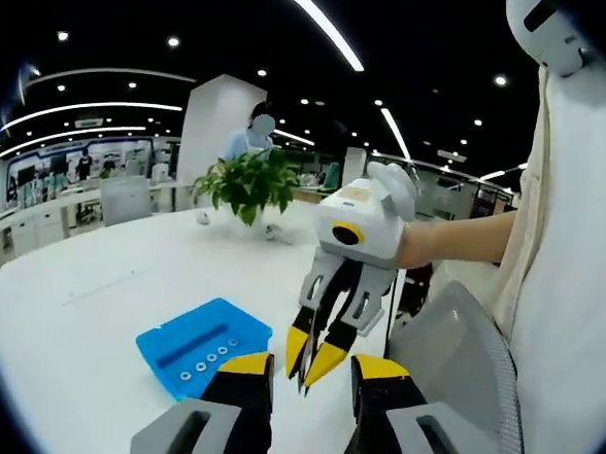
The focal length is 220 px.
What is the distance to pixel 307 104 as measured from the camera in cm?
380.6

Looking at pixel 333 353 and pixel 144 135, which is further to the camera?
pixel 144 135

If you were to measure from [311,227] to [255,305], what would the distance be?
706 mm

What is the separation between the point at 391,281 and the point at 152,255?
65.4 cm

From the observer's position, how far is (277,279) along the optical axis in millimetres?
534

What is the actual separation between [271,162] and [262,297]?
0.494 meters

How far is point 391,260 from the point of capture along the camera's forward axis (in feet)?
0.567

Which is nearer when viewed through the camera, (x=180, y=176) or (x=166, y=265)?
(x=166, y=265)

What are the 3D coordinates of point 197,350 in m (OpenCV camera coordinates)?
(-0.166, 0.183, 0.266)

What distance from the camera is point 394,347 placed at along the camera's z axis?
0.319m

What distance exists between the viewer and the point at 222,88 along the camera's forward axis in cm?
248.6

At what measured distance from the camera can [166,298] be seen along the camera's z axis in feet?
1.235

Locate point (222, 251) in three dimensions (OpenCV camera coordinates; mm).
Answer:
(-256, 74, 653)

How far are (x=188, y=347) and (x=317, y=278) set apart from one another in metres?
0.241

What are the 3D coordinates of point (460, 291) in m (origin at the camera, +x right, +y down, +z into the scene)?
(0.244, 0.096, 0.263)

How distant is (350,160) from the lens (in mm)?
5189

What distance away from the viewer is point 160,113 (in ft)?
12.139

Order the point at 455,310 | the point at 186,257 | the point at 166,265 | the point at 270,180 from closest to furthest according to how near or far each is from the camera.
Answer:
the point at 455,310, the point at 166,265, the point at 186,257, the point at 270,180

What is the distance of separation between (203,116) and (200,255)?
297.0cm

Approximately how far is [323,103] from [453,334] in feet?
13.996

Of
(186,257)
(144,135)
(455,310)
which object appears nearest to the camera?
(455,310)

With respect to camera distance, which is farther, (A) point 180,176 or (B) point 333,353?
(A) point 180,176

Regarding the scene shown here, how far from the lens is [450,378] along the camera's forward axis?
0.174 metres
